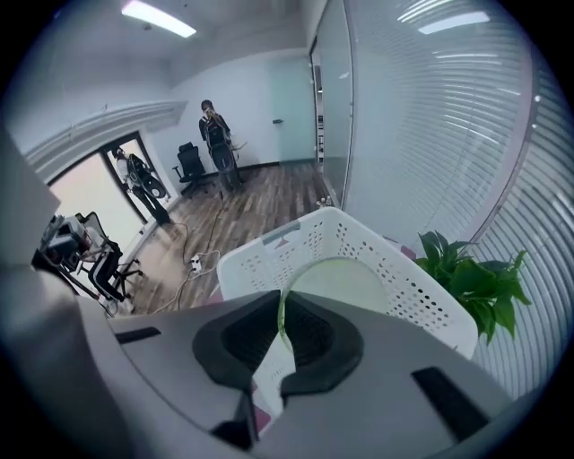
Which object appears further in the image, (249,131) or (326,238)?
(249,131)

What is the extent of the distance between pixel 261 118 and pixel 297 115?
0.78 metres

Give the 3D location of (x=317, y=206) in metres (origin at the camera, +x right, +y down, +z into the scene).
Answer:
(0.449, -0.273, 1.842)

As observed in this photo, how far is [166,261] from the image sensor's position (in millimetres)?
1461

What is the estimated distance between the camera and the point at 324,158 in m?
2.18

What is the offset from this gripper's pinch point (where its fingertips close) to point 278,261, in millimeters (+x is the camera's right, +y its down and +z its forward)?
(-6, 21, 172)

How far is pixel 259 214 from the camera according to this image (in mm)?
1894

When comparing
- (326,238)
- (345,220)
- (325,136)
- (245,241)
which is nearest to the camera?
(345,220)

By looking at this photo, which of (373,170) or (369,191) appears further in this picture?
(369,191)

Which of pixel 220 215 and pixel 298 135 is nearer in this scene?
pixel 220 215

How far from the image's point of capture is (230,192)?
2.57 m

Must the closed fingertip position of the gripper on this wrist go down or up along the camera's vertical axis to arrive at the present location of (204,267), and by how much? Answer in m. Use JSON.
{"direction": "down", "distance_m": 0.402}

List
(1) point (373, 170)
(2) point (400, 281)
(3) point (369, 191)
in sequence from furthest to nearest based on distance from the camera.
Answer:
(3) point (369, 191) > (1) point (373, 170) > (2) point (400, 281)

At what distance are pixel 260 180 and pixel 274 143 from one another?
39.79 inches

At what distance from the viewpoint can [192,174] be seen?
2.61 metres

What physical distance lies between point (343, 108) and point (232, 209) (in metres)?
1.97

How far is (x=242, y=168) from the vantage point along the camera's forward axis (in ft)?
10.82

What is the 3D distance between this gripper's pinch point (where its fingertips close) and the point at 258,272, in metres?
0.17

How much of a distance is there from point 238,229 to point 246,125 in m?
2.46

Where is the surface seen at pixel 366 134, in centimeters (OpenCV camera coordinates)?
(57.6, -64.5, 76.6)

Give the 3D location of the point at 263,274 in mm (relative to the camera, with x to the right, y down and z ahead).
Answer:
(-45, 102, 273)

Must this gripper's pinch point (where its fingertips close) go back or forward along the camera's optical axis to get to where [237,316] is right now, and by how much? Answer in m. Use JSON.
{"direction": "back", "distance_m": 0.034}

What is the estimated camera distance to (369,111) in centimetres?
64.8

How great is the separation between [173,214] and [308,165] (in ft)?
10.32

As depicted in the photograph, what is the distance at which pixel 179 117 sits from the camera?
226.5 cm

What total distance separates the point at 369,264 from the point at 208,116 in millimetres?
2638

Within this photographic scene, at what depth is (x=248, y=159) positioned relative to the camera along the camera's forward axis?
3.13 meters
